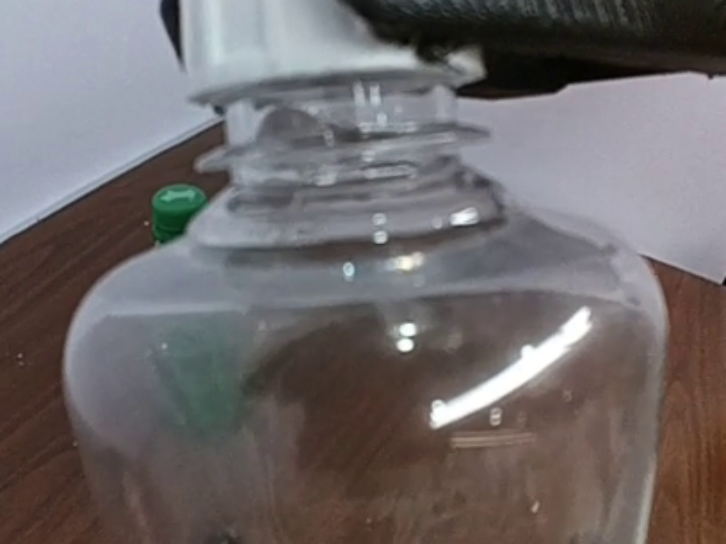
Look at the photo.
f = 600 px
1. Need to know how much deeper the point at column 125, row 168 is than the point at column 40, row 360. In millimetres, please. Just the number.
245
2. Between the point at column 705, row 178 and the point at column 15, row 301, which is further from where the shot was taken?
point at column 705, row 178
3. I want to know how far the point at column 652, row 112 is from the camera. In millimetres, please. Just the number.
588
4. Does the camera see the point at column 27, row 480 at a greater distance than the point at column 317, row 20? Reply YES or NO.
YES
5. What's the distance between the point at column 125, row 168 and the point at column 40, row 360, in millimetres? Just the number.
310
